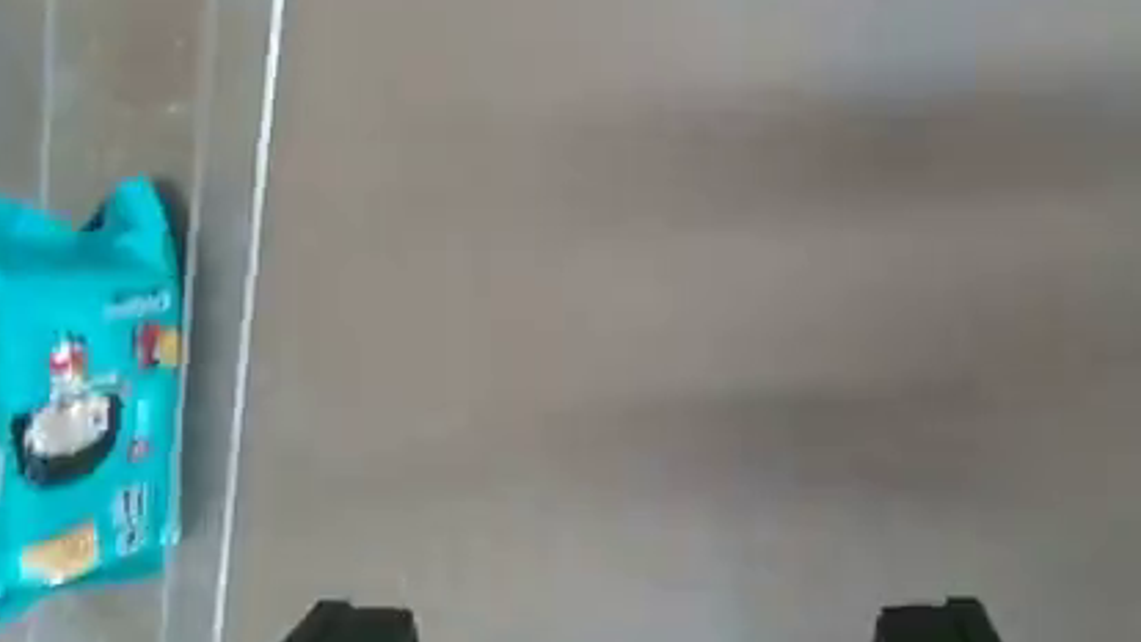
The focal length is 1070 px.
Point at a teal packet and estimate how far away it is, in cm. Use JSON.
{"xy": [78, 304], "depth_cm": 29.1}
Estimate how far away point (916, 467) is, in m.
0.298
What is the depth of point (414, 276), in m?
0.312
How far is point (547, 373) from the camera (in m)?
0.312
